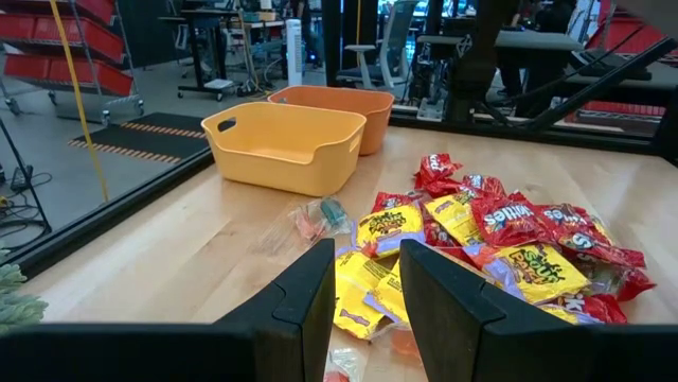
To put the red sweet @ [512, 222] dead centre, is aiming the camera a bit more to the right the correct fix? Yes
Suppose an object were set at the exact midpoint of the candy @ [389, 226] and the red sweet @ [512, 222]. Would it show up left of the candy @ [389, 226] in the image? No
